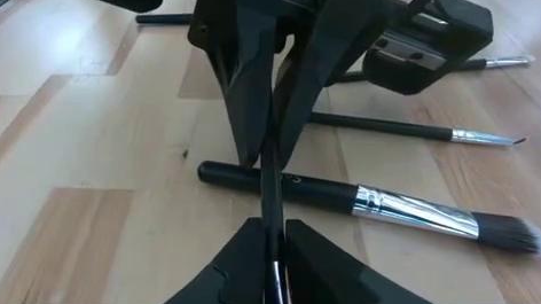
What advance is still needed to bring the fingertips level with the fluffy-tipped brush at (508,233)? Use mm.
roughly 23 mm

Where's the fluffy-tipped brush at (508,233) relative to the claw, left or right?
right

